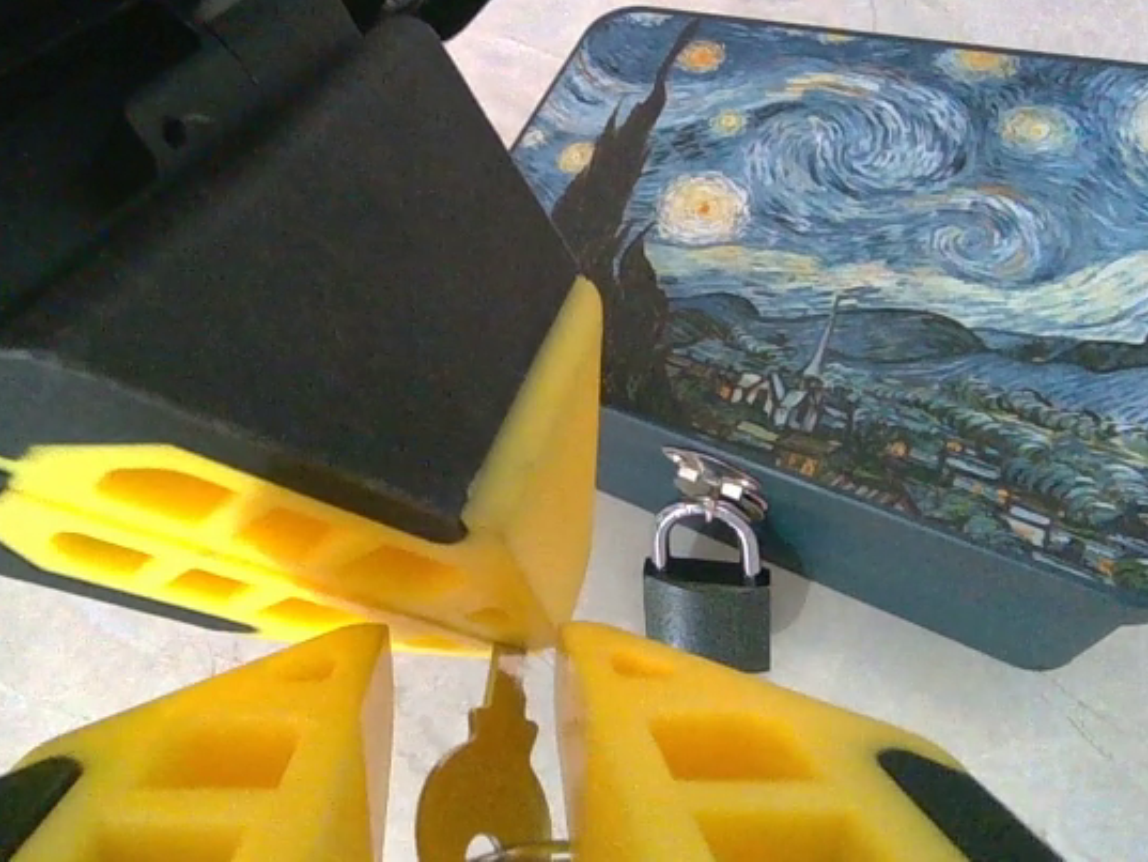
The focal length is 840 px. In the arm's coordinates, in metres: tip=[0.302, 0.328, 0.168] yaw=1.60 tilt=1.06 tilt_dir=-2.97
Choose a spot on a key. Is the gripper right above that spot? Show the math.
Key: pixel (479, 796)
Where the gripper would land: (471, 668)
Gap right in the picture: about -0.001 m
Gap up in the picture: about -0.012 m
Picture right, in the arm's axes = (cos(yaw), sin(yaw)) = (cos(1.60), sin(1.60)) = (-0.029, 1.000)
Picture up, in the arm's axes = (-sin(yaw), cos(yaw)) = (-1.000, -0.029)
Move = gap right * picture right + gap up * picture up = -0.001 * (-0.029, 1.000) + (-0.012) * (-1.000, -0.029) = (0.012, -0.001) m
Goal = tip + move = (0.302, 0.328) + (0.012, -0.001) = (0.314, 0.327) m
Distance to move = sqrt(0.012^2 + (-0.001)^2) = 0.012 m
Lined up (within 0.02 m)? 0.012 < 0.02, so yes
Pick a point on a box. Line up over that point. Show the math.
Box: pixel (896, 262)
Where the gripper would land: (471, 668)
Gap right in the picture: about 0.081 m
Gap up in the picture: about 0.099 m
Picture right, in the arm's axes = (cos(yaw), sin(yaw)) = (cos(1.60), sin(1.60)) = (-0.029, 1.000)
Picture up, in the arm's axes = (-sin(yaw), cos(yaw)) = (-1.000, -0.029)
Move = gap right * picture right + gap up * picture up = 0.081 * (-0.029, 1.000) + 0.099 * (-1.000, -0.029) = (-0.101, 0.078) m
Goal = tip + move = (0.302, 0.328) + (-0.101, 0.078) = (0.201, 0.406) m
Distance to move = sqrt((-0.101)^2 + 0.078^2) = 0.128 m
Already lined up (within 0.02 m)? 0.128 >= 0.02, so no
